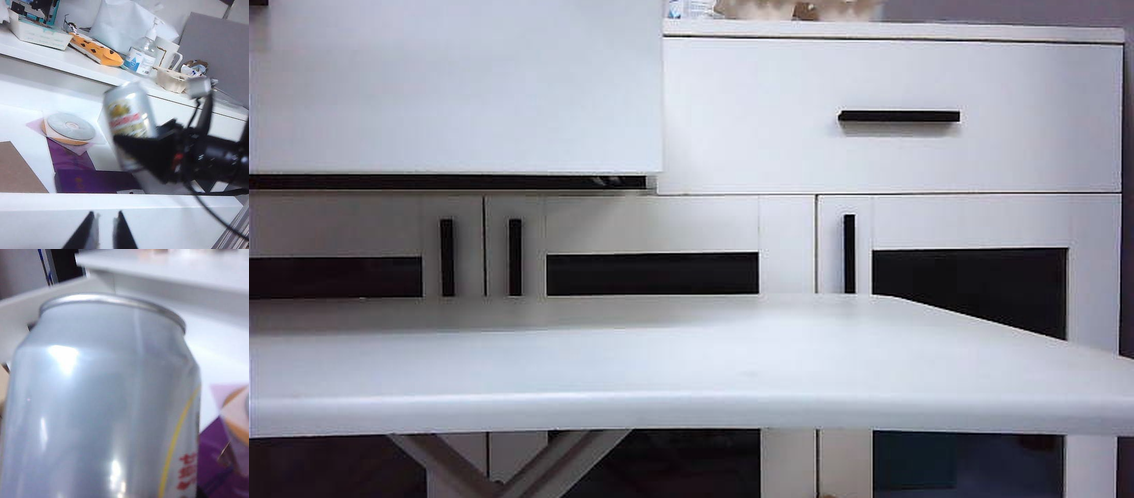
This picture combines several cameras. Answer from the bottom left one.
viewer distance to the point at <171, 287> (millimeters): 416
which farther the point at <226, 313> vs the point at <227, 466>: point at <226, 313>
distant one of the point at <60, 287>, the point at <242, 387>: point at <60, 287>
